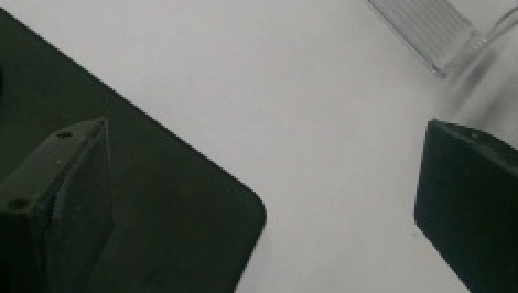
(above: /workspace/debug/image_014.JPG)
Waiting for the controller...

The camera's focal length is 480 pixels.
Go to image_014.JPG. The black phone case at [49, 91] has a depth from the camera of 18 centimeters.
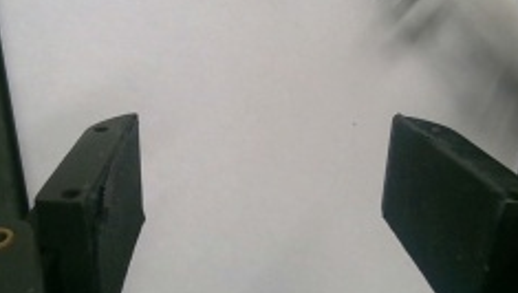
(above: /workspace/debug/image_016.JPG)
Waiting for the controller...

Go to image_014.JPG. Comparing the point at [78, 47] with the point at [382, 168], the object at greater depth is the point at [382, 168].
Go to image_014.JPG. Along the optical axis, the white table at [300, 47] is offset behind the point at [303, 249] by 7 centimeters.
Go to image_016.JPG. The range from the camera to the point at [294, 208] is 21 centimeters.
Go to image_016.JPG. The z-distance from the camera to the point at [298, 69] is 25 centimeters.
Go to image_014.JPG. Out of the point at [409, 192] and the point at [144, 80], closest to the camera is the point at [144, 80].
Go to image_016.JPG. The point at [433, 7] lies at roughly 38 centimeters from the camera.
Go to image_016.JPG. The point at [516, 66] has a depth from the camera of 42 centimeters.
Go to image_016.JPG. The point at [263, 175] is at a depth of 21 centimeters.
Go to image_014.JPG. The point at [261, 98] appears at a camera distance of 25 centimeters.
